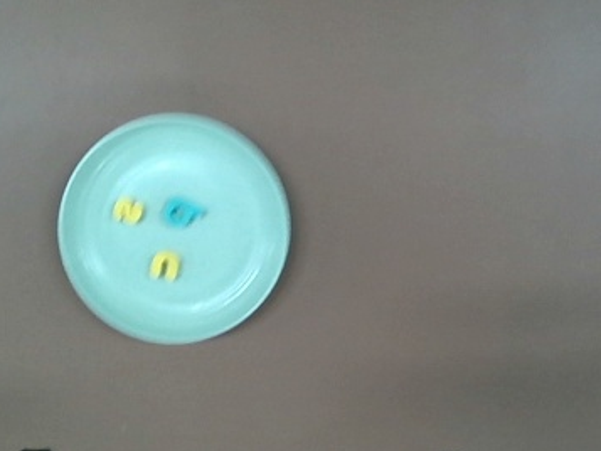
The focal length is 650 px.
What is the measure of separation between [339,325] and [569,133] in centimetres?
27.8

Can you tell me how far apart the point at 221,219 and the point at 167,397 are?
0.18 meters

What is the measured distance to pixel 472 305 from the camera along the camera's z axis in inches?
24.21

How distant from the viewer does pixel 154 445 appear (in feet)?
2.01

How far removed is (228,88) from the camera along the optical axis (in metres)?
0.58

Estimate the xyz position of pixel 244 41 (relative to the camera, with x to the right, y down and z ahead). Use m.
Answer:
(-0.049, -0.163, 0.578)

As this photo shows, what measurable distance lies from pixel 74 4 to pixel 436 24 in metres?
0.32

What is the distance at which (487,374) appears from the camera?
2.044ft

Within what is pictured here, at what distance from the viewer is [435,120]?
0.59 m

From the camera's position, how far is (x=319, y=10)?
579 mm

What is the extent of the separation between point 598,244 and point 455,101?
0.19 m

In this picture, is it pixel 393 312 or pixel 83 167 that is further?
pixel 393 312

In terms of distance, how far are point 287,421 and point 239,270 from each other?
154mm

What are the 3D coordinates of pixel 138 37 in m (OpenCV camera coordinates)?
(-0.142, -0.165, 0.573)

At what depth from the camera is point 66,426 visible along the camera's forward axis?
607mm

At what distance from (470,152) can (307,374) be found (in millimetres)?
256

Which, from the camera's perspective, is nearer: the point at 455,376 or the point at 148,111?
the point at 148,111

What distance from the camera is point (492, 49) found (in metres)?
0.59

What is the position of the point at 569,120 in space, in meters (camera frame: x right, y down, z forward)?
(0.248, -0.097, 0.601)

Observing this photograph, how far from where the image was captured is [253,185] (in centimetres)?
58.1
